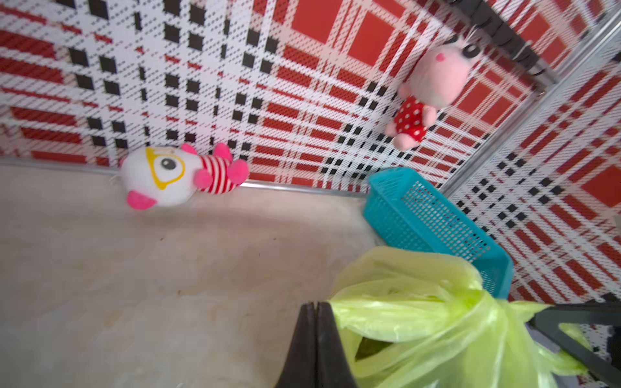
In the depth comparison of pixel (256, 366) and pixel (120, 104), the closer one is pixel (256, 366).
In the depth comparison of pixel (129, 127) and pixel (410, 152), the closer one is pixel (129, 127).
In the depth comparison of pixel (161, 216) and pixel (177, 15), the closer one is pixel (177, 15).
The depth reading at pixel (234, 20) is 32.6 cm.
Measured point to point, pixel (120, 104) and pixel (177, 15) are 16.9 cm apart.
